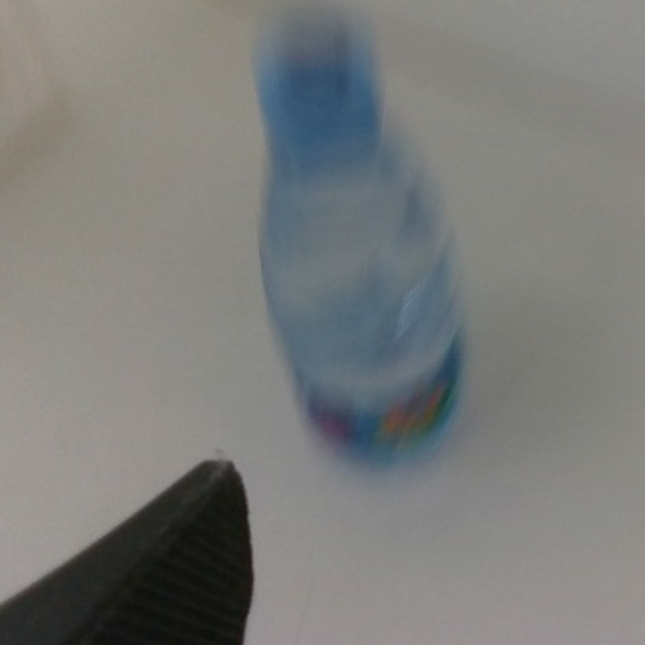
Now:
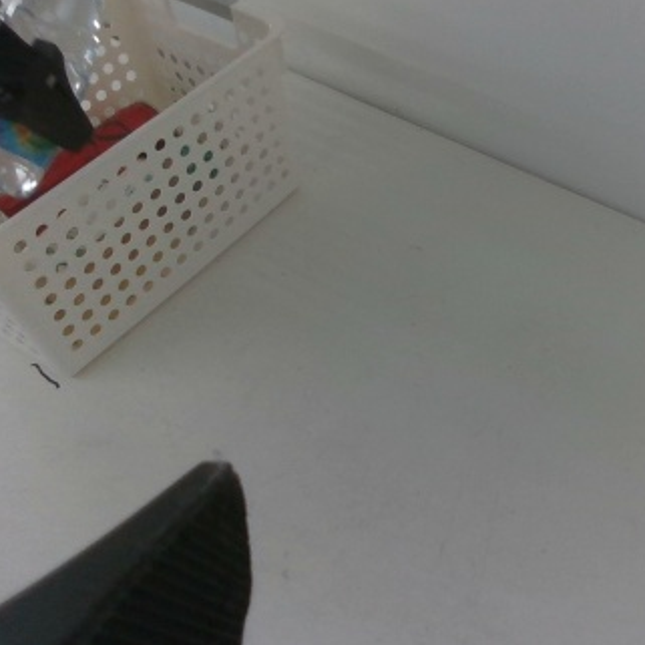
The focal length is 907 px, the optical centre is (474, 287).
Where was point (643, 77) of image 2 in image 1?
out of view
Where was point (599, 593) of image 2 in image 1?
out of view
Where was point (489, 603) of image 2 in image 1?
out of view
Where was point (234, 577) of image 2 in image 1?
on the gripper
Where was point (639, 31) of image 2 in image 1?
out of view
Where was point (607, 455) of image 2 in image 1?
[521, 531]
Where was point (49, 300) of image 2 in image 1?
out of view
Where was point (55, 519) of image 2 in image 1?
out of view
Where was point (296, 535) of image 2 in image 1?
out of view
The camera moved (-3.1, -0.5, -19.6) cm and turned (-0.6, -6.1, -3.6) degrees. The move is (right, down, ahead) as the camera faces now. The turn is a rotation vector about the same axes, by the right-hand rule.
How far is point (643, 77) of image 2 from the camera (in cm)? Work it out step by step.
Same point in image 1: out of view, so can't triangulate
Depth ≈ 62.6 cm
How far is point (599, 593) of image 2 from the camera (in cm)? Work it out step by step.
Same point in image 1: out of view, so can't triangulate
Depth ≈ 51.7 cm
